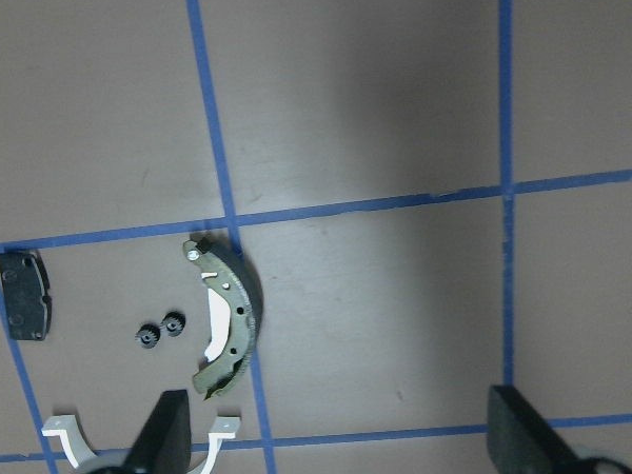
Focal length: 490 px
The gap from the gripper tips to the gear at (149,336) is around 356 millimeters.
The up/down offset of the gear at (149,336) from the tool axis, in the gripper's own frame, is 88 millimeters down.
